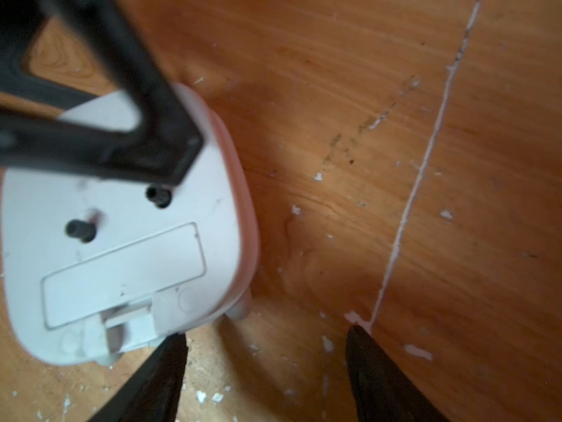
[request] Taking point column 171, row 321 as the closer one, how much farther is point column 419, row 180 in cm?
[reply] 3.1
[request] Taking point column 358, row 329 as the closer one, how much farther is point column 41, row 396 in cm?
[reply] 2.4
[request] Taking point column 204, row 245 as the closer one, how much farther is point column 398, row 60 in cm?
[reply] 3.8
